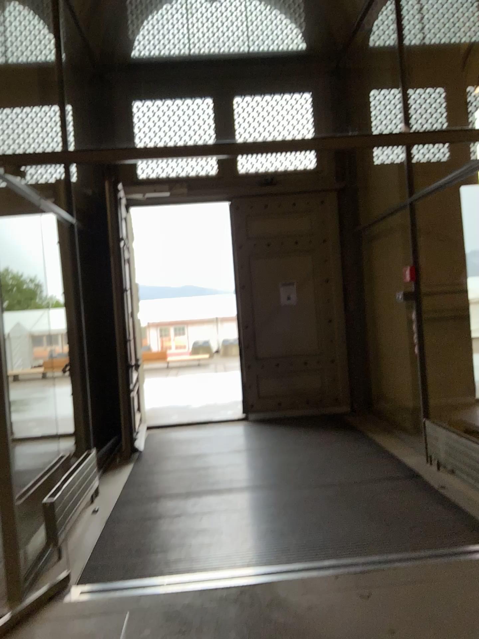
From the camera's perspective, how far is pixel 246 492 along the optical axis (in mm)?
4246

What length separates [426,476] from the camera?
167 inches

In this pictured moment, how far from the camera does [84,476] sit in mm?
4074

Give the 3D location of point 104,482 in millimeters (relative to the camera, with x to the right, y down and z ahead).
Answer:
(-1232, 1490, 4863)

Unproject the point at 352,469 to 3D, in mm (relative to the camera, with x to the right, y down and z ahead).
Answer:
(960, 1307, 4617)

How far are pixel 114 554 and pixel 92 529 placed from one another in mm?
515

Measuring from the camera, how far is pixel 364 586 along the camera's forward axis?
2.69 metres

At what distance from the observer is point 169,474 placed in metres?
4.85

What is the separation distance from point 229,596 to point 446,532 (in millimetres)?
1437

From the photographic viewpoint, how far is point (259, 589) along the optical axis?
274 centimetres

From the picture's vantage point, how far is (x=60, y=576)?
307 centimetres

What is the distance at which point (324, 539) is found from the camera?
3.28 metres

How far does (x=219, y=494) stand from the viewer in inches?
166

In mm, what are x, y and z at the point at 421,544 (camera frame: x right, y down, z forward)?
(1052, 1315, 3111)
